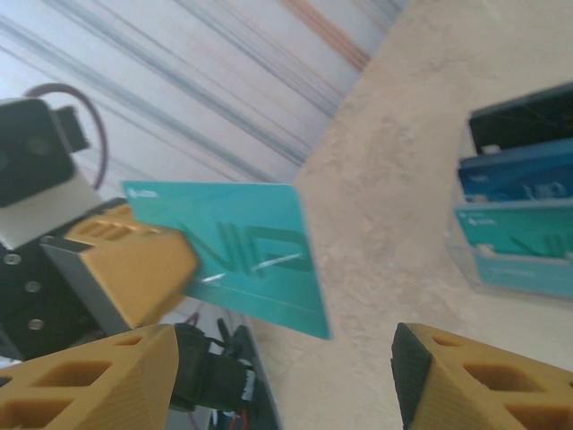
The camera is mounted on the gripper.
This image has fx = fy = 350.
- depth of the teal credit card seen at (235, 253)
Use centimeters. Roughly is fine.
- around 12 centimeters
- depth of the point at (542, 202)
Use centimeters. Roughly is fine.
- around 21 centimeters
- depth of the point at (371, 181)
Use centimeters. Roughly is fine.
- around 46 centimeters
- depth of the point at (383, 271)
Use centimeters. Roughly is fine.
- around 37 centimeters
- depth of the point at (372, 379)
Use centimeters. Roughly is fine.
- around 32 centimeters
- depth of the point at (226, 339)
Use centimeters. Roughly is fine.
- around 55 centimeters
